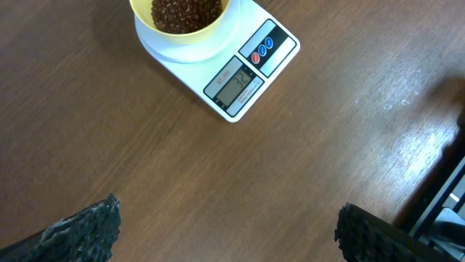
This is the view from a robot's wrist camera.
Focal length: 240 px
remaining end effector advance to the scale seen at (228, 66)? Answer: Roughly 10.0 inches
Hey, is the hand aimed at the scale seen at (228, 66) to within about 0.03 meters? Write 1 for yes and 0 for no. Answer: 1
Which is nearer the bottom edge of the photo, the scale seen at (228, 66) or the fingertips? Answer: The fingertips
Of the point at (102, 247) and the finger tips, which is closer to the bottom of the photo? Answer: The point at (102, 247)
